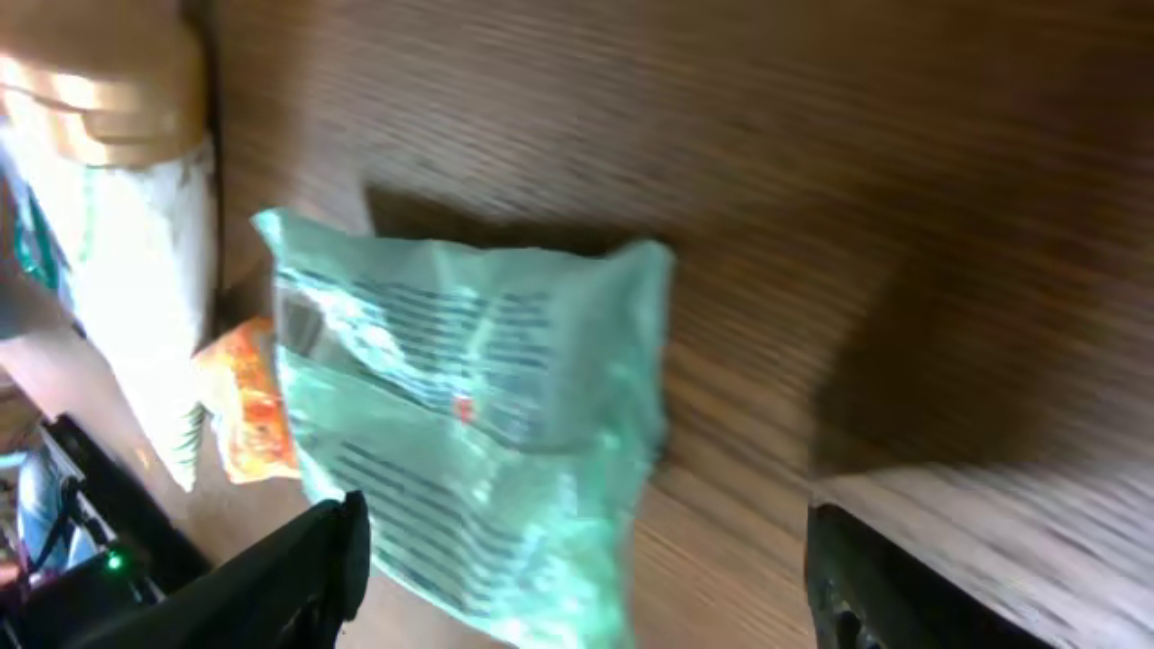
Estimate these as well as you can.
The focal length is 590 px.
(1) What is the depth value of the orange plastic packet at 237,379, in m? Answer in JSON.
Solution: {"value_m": 0.179}
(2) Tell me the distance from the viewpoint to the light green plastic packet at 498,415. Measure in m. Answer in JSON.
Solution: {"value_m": 0.115}
